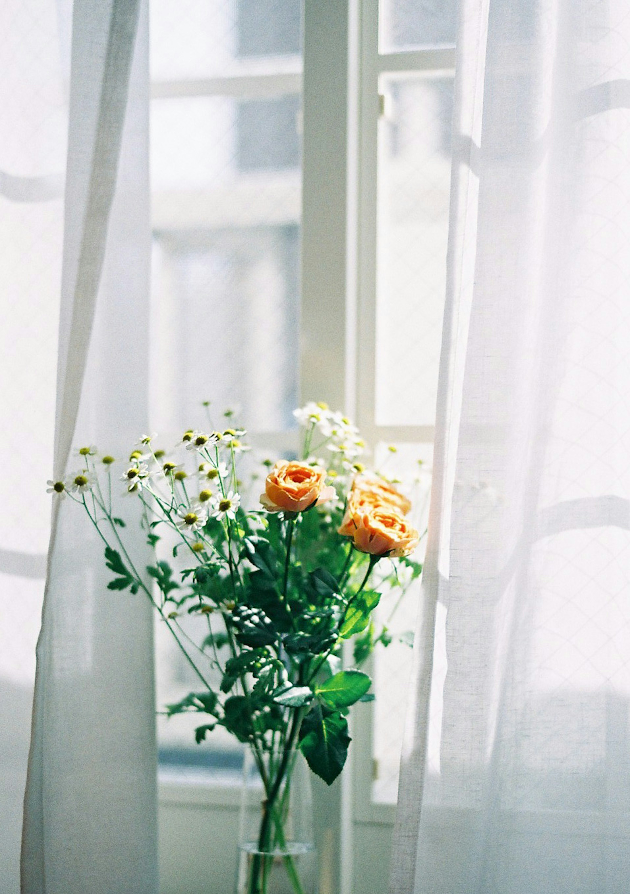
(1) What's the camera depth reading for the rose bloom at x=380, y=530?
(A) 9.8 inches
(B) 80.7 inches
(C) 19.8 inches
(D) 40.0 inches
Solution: (D) 40.0 inches
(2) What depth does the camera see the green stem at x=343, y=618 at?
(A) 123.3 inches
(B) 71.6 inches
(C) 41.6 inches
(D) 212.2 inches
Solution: (C) 41.6 inches
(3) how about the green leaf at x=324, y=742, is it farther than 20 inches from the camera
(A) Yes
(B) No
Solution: (A) Yes
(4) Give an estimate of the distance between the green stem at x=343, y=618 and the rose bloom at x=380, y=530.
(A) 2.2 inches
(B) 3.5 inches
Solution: (B) 3.5 inches
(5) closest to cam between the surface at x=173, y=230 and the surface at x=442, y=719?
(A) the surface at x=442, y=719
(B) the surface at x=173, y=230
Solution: (A) the surface at x=442, y=719
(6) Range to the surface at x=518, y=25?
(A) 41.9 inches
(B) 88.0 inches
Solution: (A) 41.9 inches
